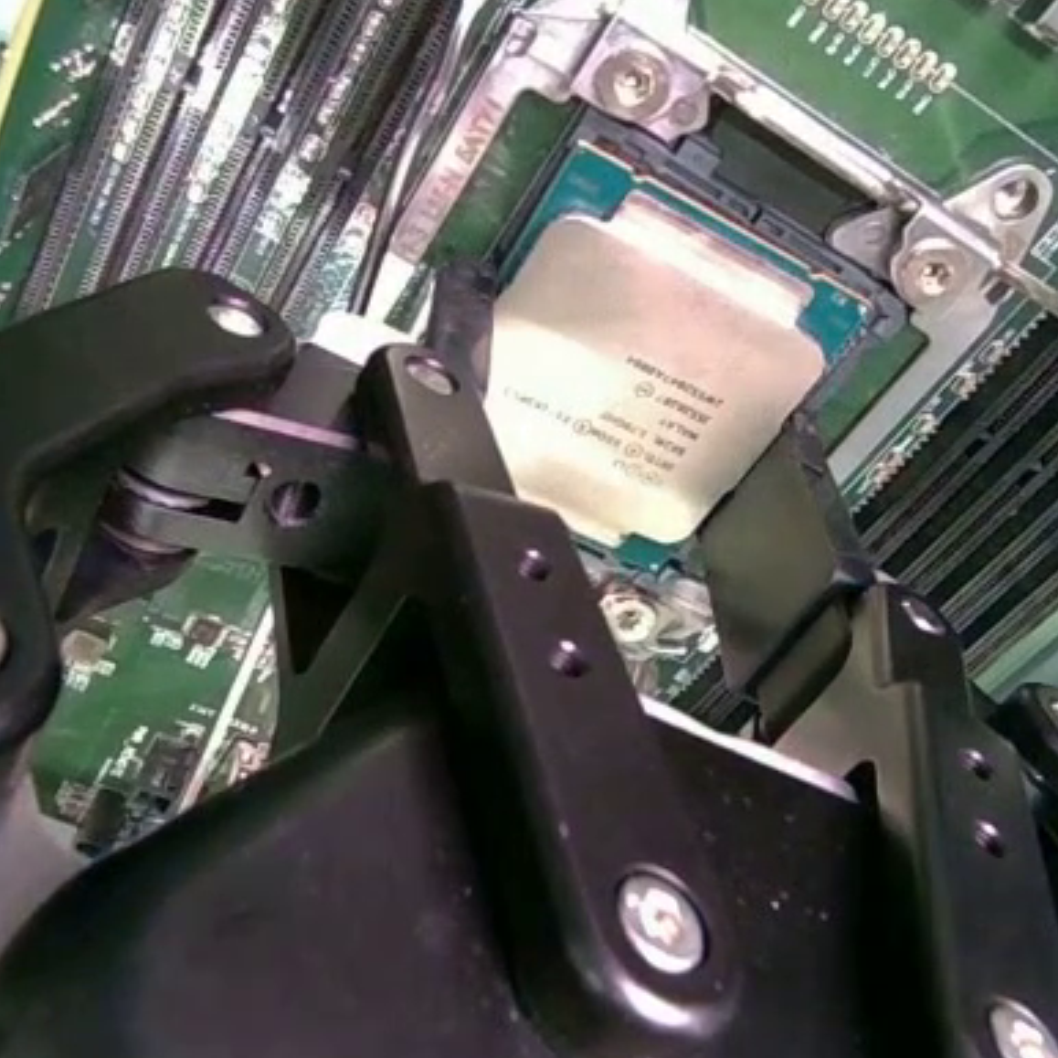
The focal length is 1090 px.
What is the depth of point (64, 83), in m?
0.114
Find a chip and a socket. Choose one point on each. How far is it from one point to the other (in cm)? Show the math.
Chip: pixel (675, 352), depth ≈ 14.1 cm
Socket: pixel (483, 176), depth ≈ 13.6 cm
Difference in the image plane ≈ 3.3 cm
Depth difference = 14.1 - 13.6 = 0.5 cm
Distance = √(difference in the image plane² + depth difference²) = √(3.3² + 0.5²) = 3.3 cm
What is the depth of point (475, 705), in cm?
7.3
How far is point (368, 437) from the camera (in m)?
0.108
